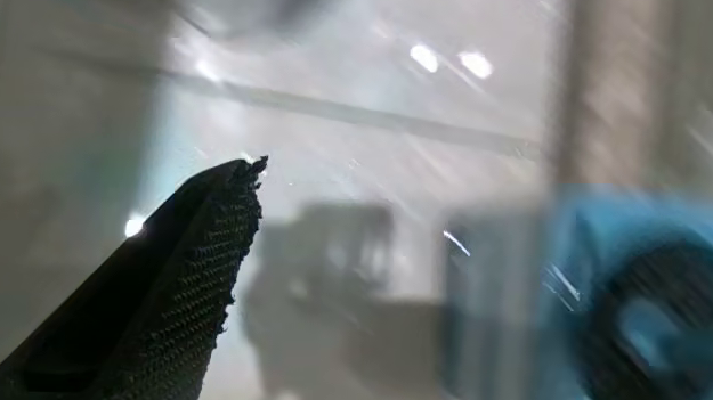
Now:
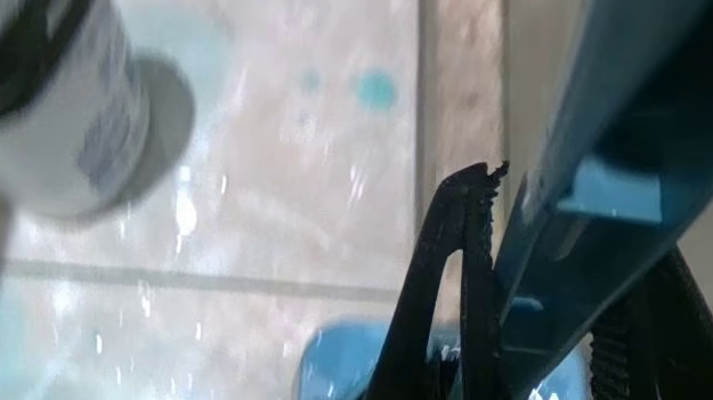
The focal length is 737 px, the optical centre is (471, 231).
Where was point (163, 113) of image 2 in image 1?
out of view
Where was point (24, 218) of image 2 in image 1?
[187, 31]
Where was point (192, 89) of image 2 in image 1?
out of view
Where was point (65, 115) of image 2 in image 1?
out of view
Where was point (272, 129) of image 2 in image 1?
out of view
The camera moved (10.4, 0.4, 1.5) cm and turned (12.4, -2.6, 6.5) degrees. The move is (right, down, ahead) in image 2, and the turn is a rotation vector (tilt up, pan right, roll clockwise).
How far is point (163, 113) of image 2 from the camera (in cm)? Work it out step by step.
Same point in image 1: out of view, so can't triangulate
Estimated depth ≈ 43.7 cm
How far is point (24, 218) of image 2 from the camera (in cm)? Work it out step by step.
Same point in image 1: (187, 31)
Lens distortion: small
With the camera's turn undone = (187, 31) rotated by (-12.4, 2.6, -6.5) degrees = (221, 226)
Shift in x = 221 - 24 = 197 px
Pixels from centre = 221 - 471 = -250 px
Depth = (focal length · move right - pixels from centre · move ahead) / shift = (737 · 10.4 - (-250) · 1.5) / 197 = (7664.8 - (-375)) / 197 = 8039.8 / 197 = 40.8 cm
